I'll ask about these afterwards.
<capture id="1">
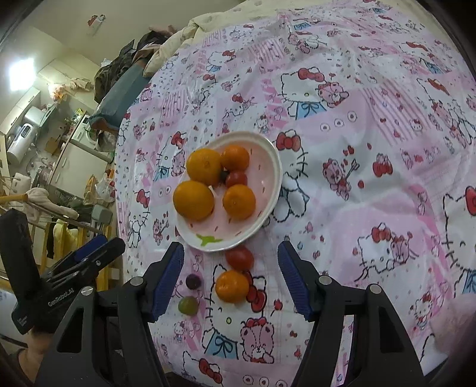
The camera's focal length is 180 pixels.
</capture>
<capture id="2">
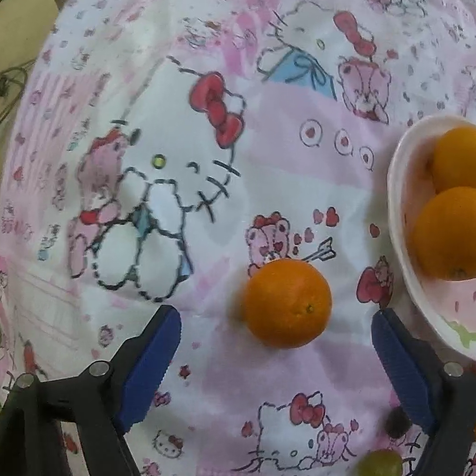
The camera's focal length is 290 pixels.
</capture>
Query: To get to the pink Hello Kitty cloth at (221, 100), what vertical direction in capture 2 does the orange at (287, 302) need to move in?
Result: up
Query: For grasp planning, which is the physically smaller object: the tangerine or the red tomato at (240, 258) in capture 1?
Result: red tomato
